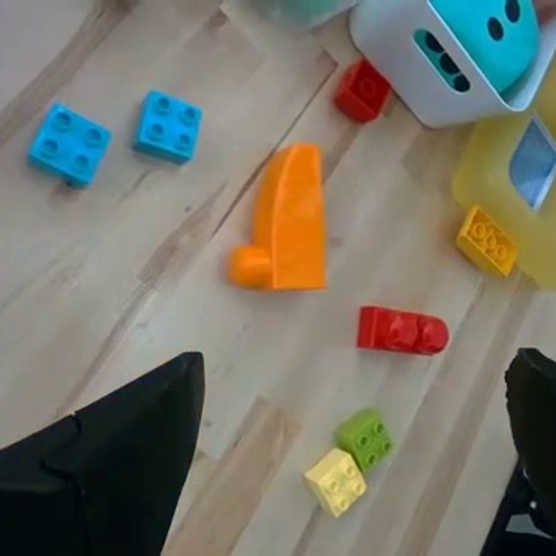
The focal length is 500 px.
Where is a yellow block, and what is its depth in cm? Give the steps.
Pixel: (337, 484)
Edge pixels: (320, 462), (354, 500)
Size in pixels = sqrt((354 - 320)^2 + (500 - 462)^2) = 51 px
Actual size ≈ 3.6 cm
Distance from the camera = focal length * actual size / size in pixels = 500 * 3.6 / 51 = 35.3 cm
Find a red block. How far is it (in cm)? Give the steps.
Pixel: (394, 331)
Edge pixels: (360, 326), (449, 336)
Size in pixels = sqrt((449 - 360)^2 + (336 - 326)^2) = 90 px
Actual size ≈ 6.8 cm
Distance from the camera = focal length * actual size / size in pixels = 500 * 6.8 / 90 = 37.8 cm
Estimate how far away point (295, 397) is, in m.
0.352
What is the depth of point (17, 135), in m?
0.267
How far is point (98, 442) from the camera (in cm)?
6.6
